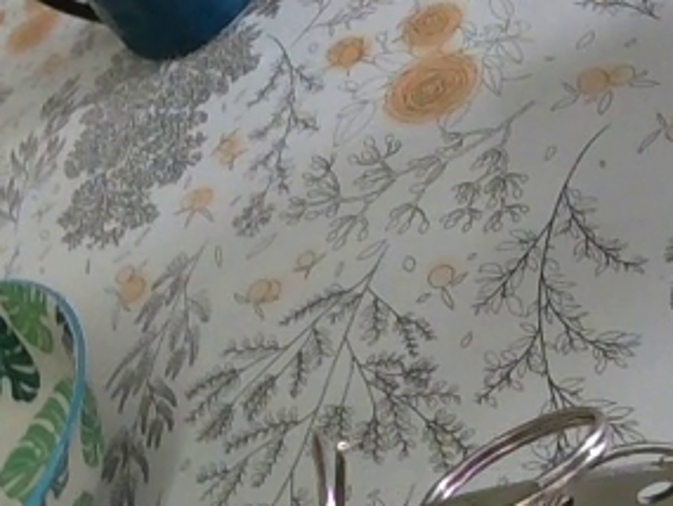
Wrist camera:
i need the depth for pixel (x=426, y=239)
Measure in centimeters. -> 32 centimeters
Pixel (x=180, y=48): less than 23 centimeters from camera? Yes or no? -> No
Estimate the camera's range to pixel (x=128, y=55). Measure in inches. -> 19 inches
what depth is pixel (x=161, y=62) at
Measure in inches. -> 18 inches
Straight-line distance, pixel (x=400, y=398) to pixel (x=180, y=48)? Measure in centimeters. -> 25 centimeters
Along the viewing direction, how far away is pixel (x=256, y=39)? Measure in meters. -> 0.45 meters
